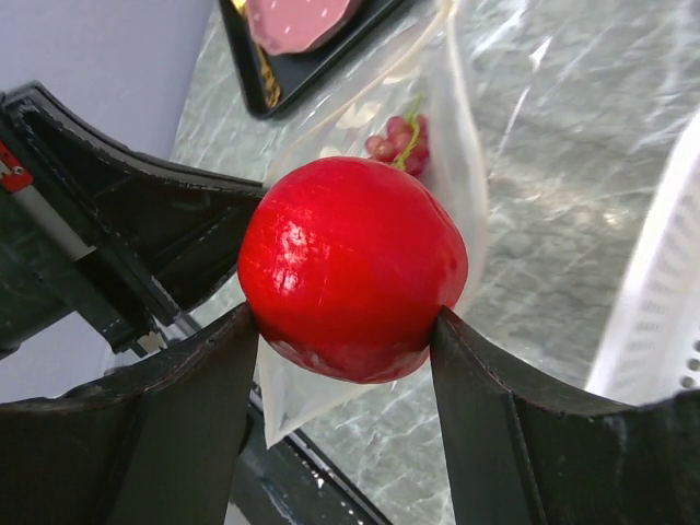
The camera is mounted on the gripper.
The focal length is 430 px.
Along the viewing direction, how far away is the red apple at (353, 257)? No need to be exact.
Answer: about 0.12 metres
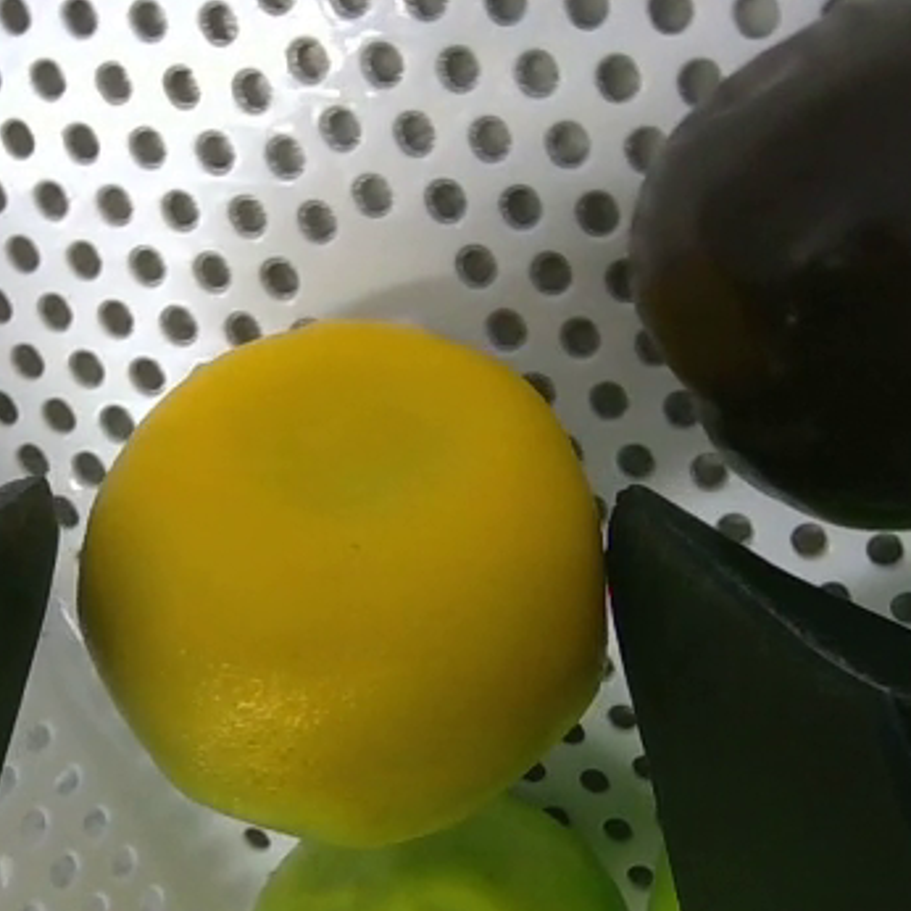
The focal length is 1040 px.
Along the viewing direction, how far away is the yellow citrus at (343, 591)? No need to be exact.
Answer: about 0.12 metres
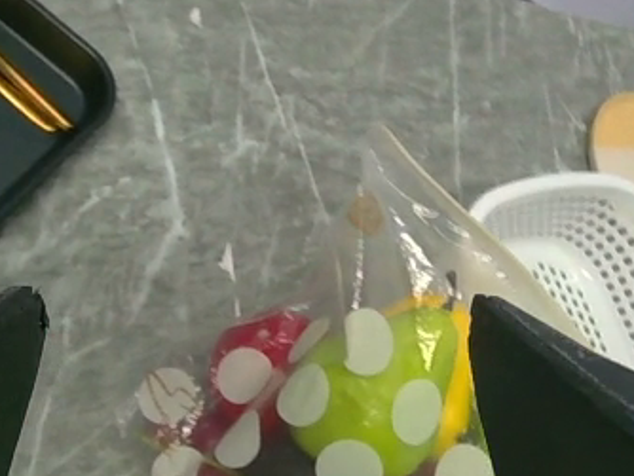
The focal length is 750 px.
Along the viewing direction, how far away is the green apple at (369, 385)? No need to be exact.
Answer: about 0.33 metres
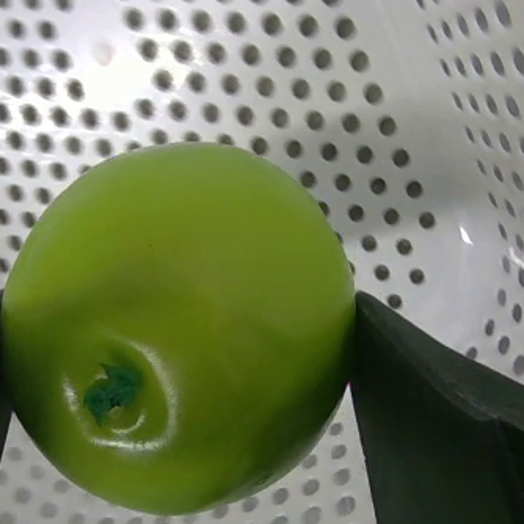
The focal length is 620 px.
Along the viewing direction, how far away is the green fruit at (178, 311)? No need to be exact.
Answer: about 0.10 metres
